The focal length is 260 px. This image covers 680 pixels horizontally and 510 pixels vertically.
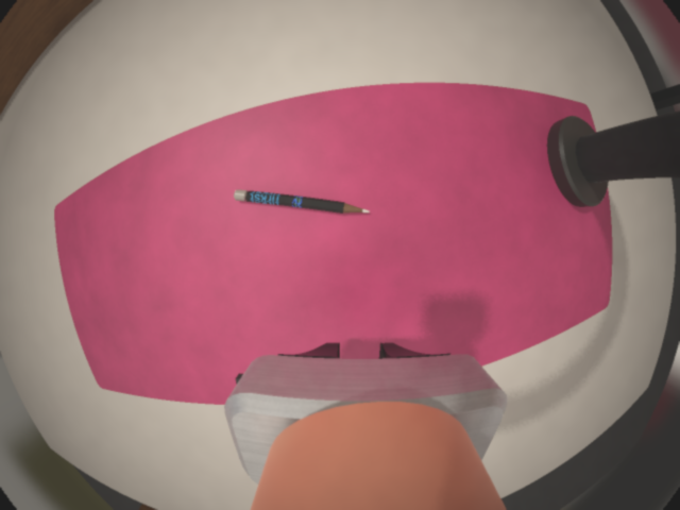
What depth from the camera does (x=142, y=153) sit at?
16.8 centimetres

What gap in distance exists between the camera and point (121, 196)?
17.2 centimetres

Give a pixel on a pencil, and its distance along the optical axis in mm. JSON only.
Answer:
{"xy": [295, 201], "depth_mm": 166}

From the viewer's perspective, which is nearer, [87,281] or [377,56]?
[377,56]

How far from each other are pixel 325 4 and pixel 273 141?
15.1 cm

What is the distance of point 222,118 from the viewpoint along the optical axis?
6.54 inches

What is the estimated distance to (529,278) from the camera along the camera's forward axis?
0.590 ft

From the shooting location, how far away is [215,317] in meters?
0.184

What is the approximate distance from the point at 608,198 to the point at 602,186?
0.164 ft

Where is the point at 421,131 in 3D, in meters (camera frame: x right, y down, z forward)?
(0.060, -0.091, 0.168)

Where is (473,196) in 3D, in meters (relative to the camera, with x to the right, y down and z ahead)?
(0.101, -0.045, 0.173)

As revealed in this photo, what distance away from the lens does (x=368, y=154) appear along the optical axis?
0.558 ft

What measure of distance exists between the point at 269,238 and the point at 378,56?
6.65 inches

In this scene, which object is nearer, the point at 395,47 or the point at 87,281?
the point at 395,47

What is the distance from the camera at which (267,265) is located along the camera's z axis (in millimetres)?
179

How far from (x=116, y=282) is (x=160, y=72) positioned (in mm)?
209

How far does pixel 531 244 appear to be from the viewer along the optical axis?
17.7 centimetres
